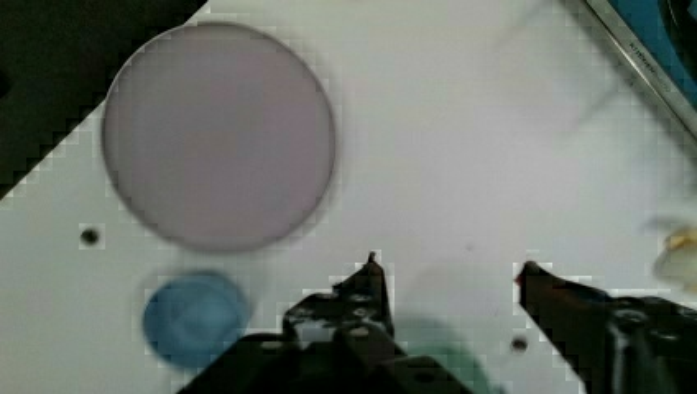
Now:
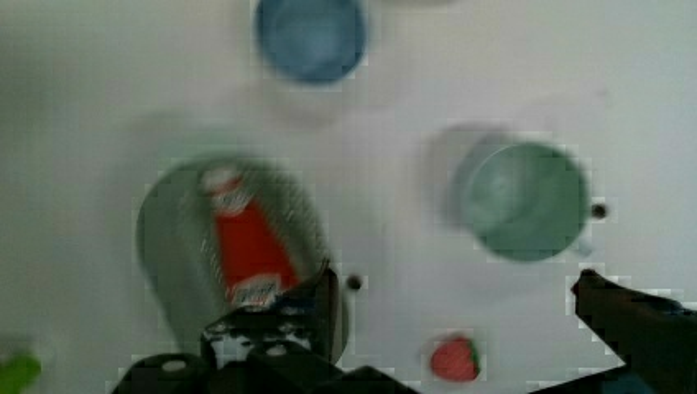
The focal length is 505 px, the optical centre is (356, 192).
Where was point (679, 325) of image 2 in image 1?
on the gripper
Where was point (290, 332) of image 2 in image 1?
on the gripper
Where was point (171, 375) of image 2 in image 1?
on the gripper
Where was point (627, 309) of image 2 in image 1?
on the gripper
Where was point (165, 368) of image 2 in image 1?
on the gripper
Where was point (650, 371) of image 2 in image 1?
on the gripper
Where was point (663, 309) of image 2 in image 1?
on the gripper
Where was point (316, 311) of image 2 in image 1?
on the gripper
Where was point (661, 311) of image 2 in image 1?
on the gripper
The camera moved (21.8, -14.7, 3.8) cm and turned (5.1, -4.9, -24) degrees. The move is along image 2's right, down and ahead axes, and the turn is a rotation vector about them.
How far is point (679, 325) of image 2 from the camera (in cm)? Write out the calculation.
Match in image 1: it moves with the camera, so can't triangulate
Depth ≈ 11.9 cm
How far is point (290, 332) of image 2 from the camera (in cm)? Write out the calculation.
Match in image 1: it moves with the camera, so can't triangulate
Depth ≈ 11.3 cm
